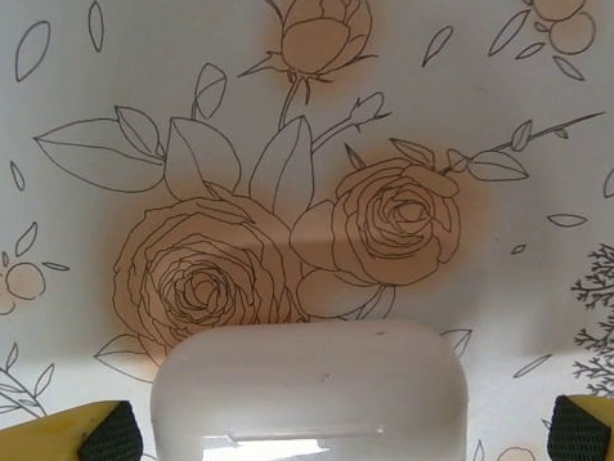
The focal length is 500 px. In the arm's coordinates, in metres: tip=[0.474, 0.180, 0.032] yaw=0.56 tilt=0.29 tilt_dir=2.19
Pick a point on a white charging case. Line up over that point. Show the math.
White charging case: pixel (317, 430)
Where the gripper would land: (346, 421)
Gap right in the picture ≈ -0.004 m
Gap up in the picture ≈ 0.003 m
Picture right, in the arm's axes = (cos(yaw), sin(yaw)) = (cos(0.56), sin(0.56)) = (0.847, 0.531)
Picture up, in the arm's axes = (-sin(yaw), cos(yaw)) = (-0.531, 0.847)
Move = gap right * picture right + gap up * picture up = -0.004 * (0.847, 0.531) + 0.003 * (-0.531, 0.847) = (-0.005, 0.000) m
Goal = tip + move = (0.474, 0.180) + (-0.005, 0.000) = (0.469, 0.180) m
Length of the move = sqrt((-0.005)^2 + 0.000^2) = 0.005 m
Lined up already (within 0.02 m)? 0.005 < 0.02, so yes
